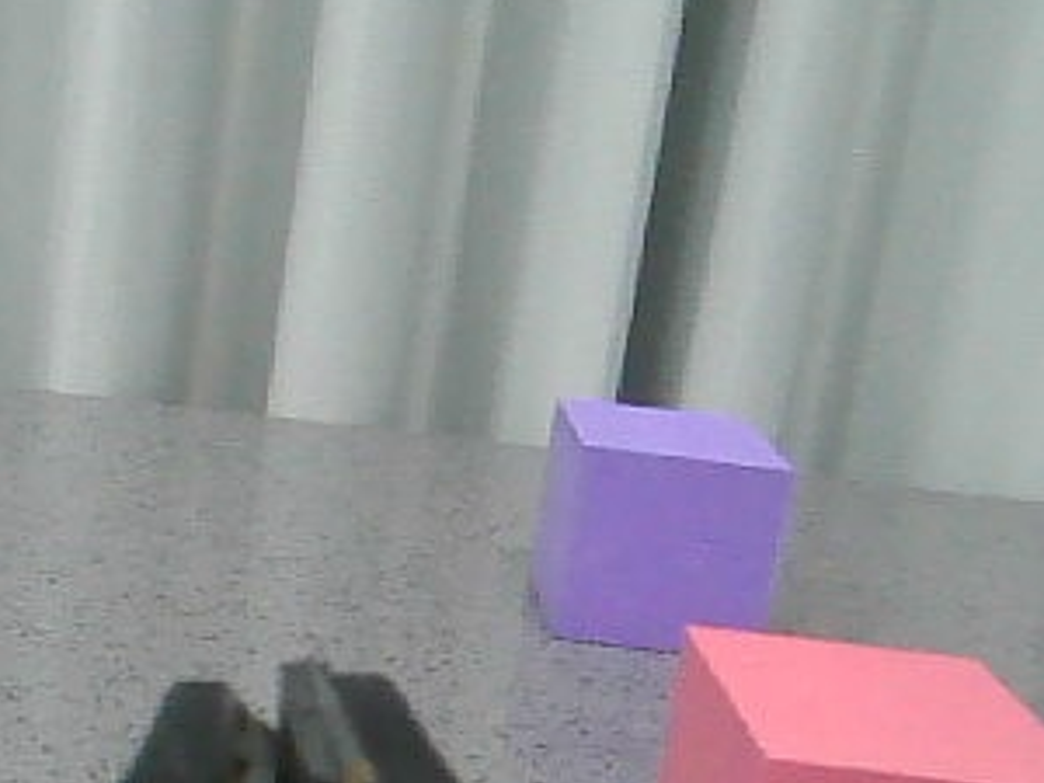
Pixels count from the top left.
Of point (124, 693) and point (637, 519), point (637, 519) is higher.
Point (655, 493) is 5 centimeters above the tabletop.
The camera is 18 centimeters above the tabletop.
